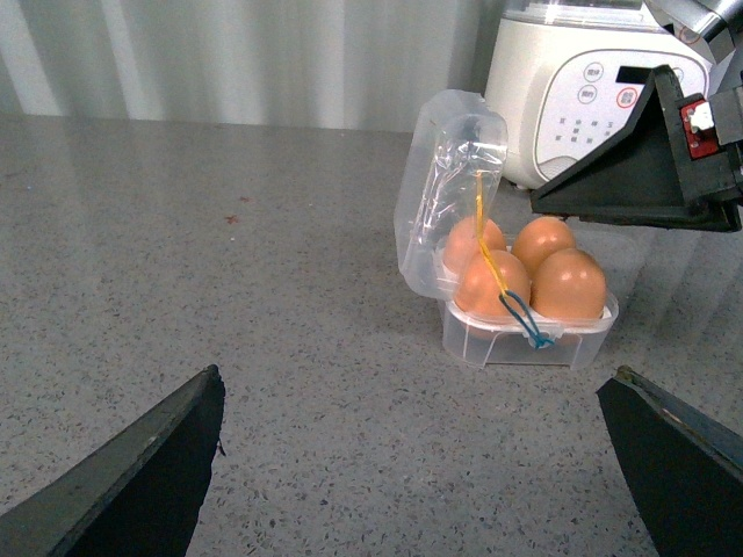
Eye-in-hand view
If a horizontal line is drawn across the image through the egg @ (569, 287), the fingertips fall below it.
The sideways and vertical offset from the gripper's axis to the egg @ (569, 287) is 3.9 inches right and 2.2 inches down.
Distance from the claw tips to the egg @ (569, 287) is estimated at 7.1 inches.
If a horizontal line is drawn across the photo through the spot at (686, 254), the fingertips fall below it.
